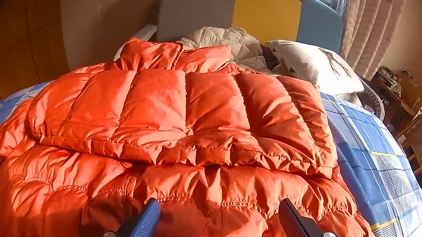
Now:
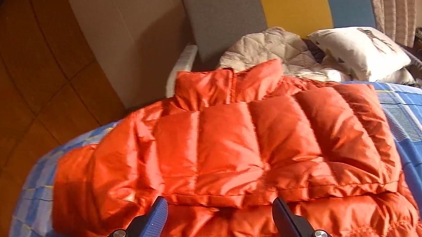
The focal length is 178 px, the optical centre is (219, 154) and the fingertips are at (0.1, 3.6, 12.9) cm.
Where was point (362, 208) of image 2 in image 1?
[293, 184]
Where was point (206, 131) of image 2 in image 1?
[138, 88]
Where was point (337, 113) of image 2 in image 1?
[274, 97]
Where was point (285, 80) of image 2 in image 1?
[230, 65]
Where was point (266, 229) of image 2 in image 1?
[179, 188]
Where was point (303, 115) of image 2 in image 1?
[238, 91]
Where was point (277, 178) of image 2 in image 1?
[199, 139]
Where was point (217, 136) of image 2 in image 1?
[147, 94]
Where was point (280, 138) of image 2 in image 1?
[210, 107]
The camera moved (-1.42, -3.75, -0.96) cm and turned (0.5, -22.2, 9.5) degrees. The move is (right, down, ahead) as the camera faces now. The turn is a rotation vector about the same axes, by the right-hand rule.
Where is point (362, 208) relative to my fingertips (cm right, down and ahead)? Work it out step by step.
In image 1: (293, 184)
Lens distortion: too large to triangulate
Depth by eye ≈ 12.2 cm
Right of the camera ≈ 13.4 cm
Down from the camera ≈ 5.0 cm
Offset = (right, down, depth) − fingertips = (13.4, 5.0, 12.2) − (0.1, 3.6, 12.9) = (13.3, 1.4, -0.7) cm
Between the fingers? no
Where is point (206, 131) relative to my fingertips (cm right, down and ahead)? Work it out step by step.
In image 1: (138, 88)
Lens distortion: too large to triangulate
Depth by eye ≈ 21.6 cm
Right of the camera = (x − centre x) × depth ÷ focal length = (206 − 219) × 21.6 ÷ 178 = -1.6 cm
Down from the camera = (y − centre y) × depth ÷ focal length = (131 − 154) × 21.6 ÷ 178 = -2.8 cm
Offset = (right, down, depth) − fingertips = (-1.6, -2.8, 21.6) − (0.1, 3.6, 12.9) = (-1.7, -6.4, 8.7) cm
Between the fingers? no
